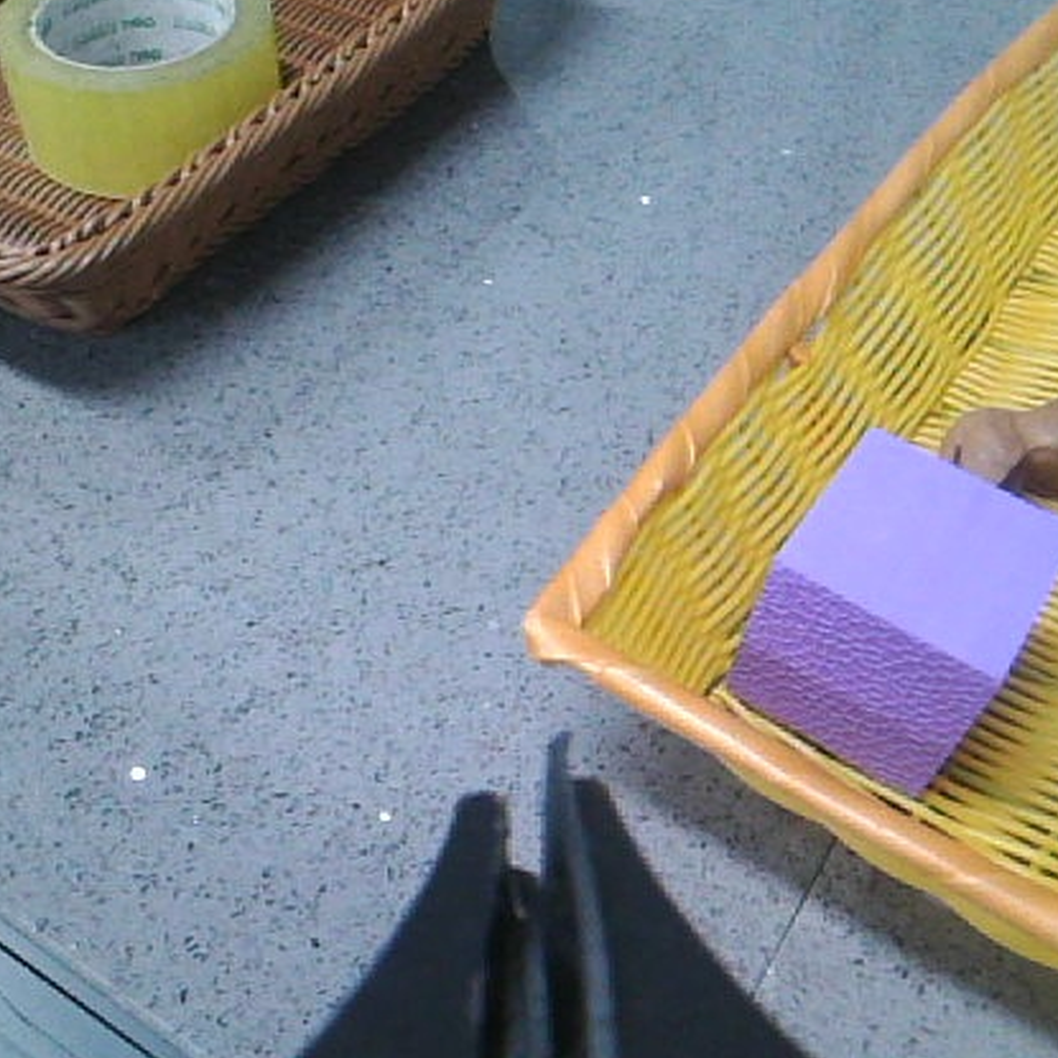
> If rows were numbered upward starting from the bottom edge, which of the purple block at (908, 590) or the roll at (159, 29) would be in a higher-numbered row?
the roll
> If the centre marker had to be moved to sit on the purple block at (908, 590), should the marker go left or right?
right
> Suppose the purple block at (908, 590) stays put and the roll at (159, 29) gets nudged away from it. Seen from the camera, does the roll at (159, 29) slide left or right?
left
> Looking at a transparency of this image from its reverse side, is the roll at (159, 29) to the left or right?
right
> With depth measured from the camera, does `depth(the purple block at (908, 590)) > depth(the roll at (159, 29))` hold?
no
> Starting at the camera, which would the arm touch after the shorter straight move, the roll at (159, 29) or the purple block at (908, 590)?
the purple block
